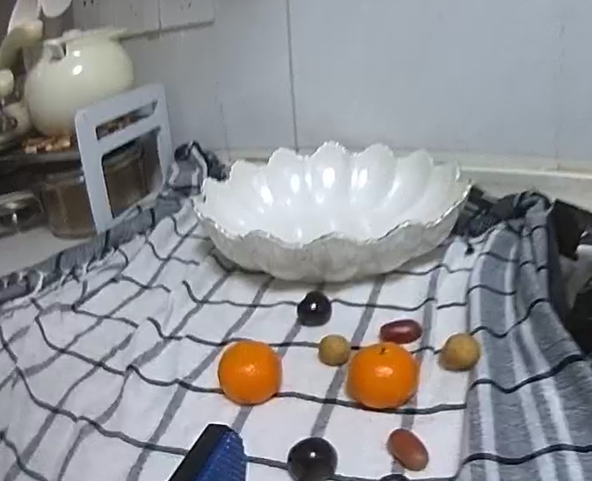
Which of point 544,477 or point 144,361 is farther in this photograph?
point 144,361

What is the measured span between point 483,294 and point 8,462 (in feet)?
1.28

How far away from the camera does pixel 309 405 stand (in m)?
0.35

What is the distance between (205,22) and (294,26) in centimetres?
13.0

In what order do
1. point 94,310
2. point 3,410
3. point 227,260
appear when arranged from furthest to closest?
point 227,260 → point 94,310 → point 3,410

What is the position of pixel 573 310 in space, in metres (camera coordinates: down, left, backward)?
(0.046, -0.183, -0.325)

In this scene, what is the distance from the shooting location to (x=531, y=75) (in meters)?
0.58

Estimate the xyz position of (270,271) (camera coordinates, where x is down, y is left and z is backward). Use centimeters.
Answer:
(2.7, 2.3, -48.5)

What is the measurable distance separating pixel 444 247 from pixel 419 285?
8.6cm

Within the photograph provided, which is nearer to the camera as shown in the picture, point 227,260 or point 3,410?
point 3,410

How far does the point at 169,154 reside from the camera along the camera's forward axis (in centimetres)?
75.8

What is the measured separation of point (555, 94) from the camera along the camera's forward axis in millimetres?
578

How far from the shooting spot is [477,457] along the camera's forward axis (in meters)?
0.27

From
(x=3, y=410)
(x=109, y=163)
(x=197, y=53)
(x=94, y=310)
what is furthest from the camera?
(x=197, y=53)

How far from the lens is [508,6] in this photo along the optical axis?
1.822 ft

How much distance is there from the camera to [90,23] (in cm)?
75.0

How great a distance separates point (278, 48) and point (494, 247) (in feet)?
1.25

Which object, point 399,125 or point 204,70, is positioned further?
point 204,70

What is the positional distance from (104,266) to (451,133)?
44.2 cm

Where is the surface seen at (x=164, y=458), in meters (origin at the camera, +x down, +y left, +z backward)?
(0.135, 0.090, -0.321)

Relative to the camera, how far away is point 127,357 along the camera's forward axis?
1.394 ft

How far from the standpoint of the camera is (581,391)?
0.939ft

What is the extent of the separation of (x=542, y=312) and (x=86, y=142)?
1.683 ft
